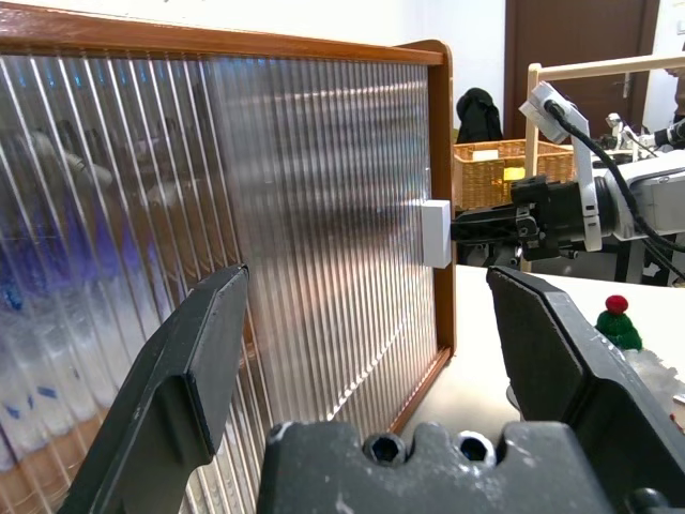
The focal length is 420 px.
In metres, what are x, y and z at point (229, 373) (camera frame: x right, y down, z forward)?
(-0.023, 0.024, 0.087)

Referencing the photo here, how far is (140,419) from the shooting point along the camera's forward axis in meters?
0.062

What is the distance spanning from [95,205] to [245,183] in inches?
2.88

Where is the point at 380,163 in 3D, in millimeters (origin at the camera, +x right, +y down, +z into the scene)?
(27, -68, 304)

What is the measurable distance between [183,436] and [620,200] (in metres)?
0.326

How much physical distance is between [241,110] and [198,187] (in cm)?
4.5

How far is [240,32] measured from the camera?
188mm

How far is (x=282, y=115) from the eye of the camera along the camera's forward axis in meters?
0.223

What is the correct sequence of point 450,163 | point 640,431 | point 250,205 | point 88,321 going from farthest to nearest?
point 450,163
point 250,205
point 88,321
point 640,431

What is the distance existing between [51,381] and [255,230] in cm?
10.7

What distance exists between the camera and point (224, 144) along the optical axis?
19.6cm

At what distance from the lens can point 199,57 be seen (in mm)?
179

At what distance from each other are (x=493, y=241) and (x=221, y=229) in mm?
232

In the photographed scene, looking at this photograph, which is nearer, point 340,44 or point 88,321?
point 88,321

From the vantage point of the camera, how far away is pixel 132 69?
0.155 m

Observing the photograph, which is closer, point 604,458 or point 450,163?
point 604,458

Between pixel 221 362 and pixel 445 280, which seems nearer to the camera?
pixel 221 362

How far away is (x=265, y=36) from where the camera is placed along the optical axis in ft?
0.653

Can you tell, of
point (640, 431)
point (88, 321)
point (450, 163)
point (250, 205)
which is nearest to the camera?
point (640, 431)

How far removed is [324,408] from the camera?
10.93 inches

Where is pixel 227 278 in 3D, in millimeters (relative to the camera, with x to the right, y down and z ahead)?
(-26, 5, 96)

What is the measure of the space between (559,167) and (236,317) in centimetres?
93.3

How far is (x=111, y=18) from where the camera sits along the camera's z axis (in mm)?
140
